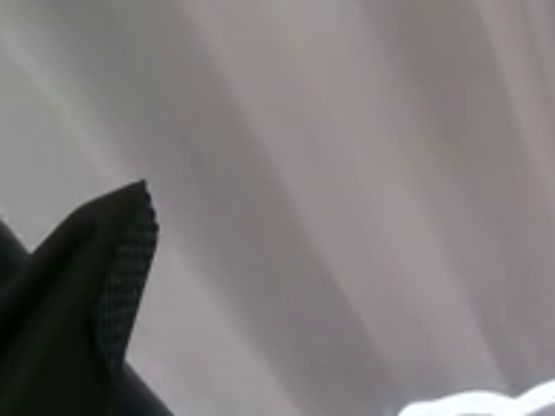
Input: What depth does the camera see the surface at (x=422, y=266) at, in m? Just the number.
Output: 1.119
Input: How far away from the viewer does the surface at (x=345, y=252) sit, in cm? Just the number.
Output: 111.7
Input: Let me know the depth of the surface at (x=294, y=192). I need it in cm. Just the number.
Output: 105.9
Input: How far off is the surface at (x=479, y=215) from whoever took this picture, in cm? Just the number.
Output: 104.8
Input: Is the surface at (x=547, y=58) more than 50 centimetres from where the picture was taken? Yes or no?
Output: yes
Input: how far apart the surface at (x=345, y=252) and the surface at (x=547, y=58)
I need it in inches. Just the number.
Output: 14.4
